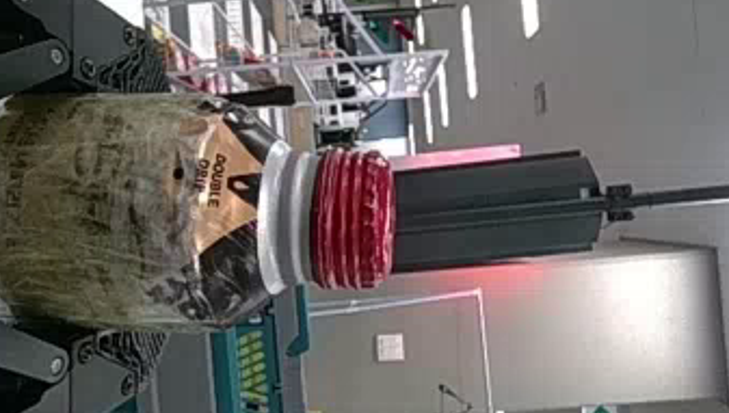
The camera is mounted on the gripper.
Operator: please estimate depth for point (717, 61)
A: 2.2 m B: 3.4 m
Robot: A
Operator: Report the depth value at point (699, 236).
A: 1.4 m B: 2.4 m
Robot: B
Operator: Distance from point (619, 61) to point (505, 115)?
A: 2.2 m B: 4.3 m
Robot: A
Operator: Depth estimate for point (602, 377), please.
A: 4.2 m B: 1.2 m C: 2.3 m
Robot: C
